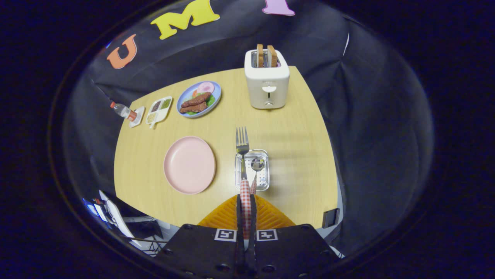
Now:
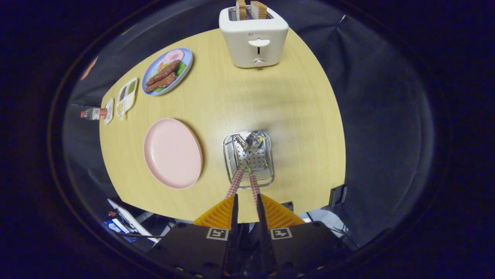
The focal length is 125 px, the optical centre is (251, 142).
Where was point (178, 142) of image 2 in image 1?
[197, 157]
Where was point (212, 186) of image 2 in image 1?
[215, 198]
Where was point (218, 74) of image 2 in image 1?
[239, 112]
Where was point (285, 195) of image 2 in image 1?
hidden
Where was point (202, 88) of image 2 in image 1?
[225, 120]
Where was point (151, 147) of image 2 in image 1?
[172, 156]
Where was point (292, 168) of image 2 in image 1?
[286, 190]
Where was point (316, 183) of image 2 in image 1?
[309, 205]
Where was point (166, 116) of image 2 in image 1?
[192, 135]
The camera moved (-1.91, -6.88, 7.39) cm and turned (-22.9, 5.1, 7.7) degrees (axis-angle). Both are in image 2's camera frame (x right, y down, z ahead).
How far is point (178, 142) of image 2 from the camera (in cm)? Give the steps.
Match in image 1: (197, 157)
Lens distortion: too large to triangulate
Depth by eye ≈ 29.0 cm
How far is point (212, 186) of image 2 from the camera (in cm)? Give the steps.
Match in image 1: (215, 198)
Lens distortion: too large to triangulate
Depth by eye ≈ 30.0 cm
